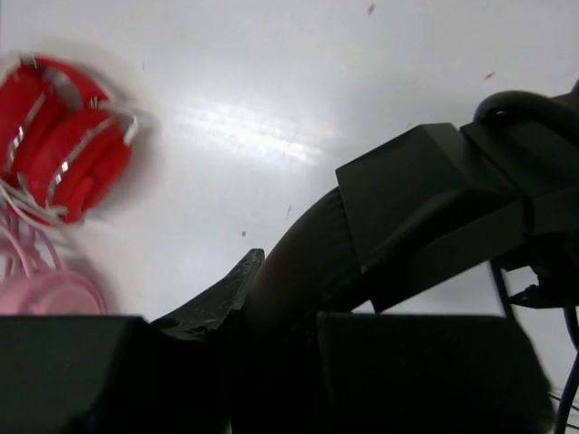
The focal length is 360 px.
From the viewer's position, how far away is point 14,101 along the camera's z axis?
0.27 meters

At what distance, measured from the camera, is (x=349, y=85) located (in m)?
0.30

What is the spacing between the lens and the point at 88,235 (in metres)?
0.37

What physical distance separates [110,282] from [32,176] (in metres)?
0.14

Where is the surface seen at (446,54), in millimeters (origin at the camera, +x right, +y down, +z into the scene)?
(124, -129, 281)

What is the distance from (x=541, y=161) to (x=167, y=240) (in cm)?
33.7

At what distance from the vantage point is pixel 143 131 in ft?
1.10

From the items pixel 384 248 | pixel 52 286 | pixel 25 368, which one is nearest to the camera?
pixel 25 368

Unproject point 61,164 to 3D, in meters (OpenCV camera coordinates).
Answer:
(-0.175, -0.040, 0.271)

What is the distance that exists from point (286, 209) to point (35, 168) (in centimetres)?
20.3

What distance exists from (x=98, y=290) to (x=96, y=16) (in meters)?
0.27

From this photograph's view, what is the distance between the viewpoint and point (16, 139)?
10.81 inches

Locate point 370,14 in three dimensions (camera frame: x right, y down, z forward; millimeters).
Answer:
(64, -162, 284)

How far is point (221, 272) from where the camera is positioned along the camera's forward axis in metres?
0.35

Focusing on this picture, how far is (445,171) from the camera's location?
6.3cm

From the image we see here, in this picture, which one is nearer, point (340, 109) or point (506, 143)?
point (506, 143)

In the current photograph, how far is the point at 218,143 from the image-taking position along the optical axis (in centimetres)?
32.5

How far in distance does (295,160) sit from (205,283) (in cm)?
15.2

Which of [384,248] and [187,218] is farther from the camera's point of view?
[187,218]

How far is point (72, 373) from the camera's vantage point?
33mm

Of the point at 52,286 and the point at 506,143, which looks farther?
the point at 52,286

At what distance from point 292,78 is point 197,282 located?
21.4cm

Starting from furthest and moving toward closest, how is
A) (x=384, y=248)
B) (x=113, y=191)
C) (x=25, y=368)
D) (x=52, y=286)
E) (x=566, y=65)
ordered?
1. (x=113, y=191)
2. (x=52, y=286)
3. (x=566, y=65)
4. (x=384, y=248)
5. (x=25, y=368)
